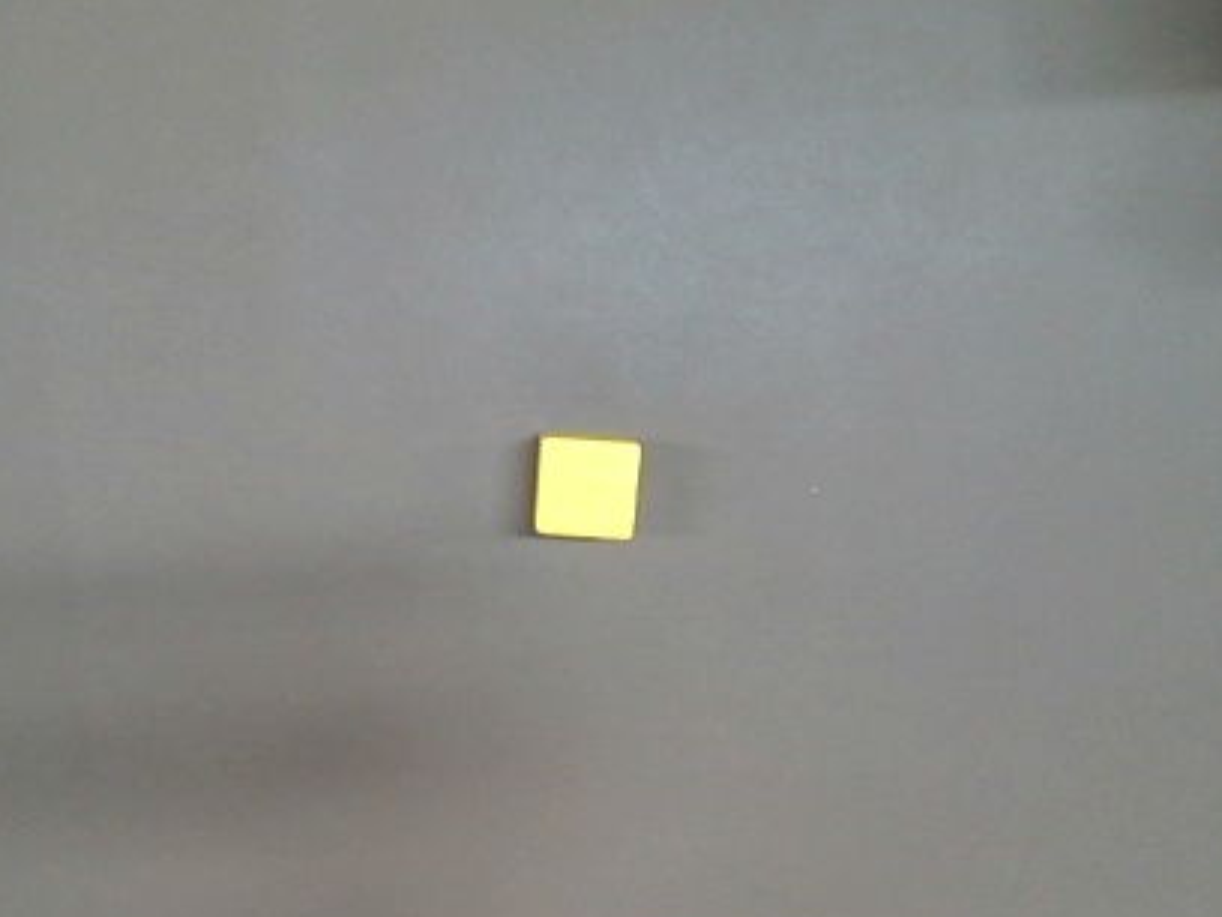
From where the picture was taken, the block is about 59.1cm away.
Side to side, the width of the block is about 5.3cm.
